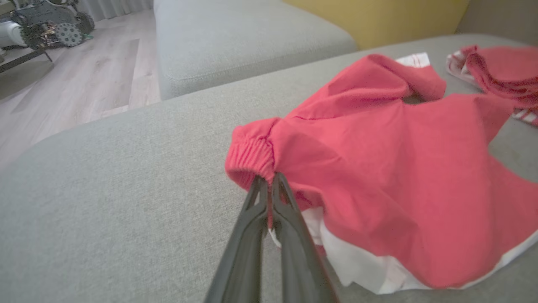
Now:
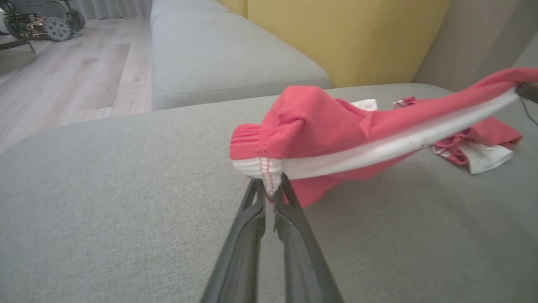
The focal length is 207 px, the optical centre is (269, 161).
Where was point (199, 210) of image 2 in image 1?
[211, 221]
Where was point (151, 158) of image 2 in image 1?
[152, 158]
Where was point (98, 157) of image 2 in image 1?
[95, 162]
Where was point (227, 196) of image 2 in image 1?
[244, 199]
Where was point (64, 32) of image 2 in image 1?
[75, 36]
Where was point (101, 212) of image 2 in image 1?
[96, 231]
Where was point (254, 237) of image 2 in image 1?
on the gripper
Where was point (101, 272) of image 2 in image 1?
out of view
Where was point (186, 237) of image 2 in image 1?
[196, 260]
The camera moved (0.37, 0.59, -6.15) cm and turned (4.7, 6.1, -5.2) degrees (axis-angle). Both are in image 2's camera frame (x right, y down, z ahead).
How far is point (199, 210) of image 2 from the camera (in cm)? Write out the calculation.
Match in image 1: (211, 221)
Lens distortion: small
Corrected for the turn = (211, 221) rotated by (-4.7, -6.1, 5.2) degrees = (178, 236)
Disparity in y = 236 − 210 = 26 px
Pixels from centre = 236 − 161 = 75 px
Depth = (focal length × move down − pixels from centre × move ahead) / disparity = (207 × 0.59 − 75 × (-6.15)) / 26 = (122.13 − (-461.25)) / 26 = 583.38 / 26 = 22.4 cm
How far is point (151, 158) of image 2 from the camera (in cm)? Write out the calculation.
Match in image 1: (152, 158)
Lens distortion: small
Corrected for the turn = (152, 158) rotated by (-4.7, -6.1, 5.2) degrees = (121, 163)
Disparity in x = 121 − 151 = -30 px
Pixels from centre = 121 − 269 = -148 px
Depth = (focal length × move right − pixels from centre × move ahead) / disparity = (207 × 0.37 − (-148) × (-6.15)) / (-30) = (76.59 − 910.2) / (-30) = -833.61 / (-30) = 27.8 cm
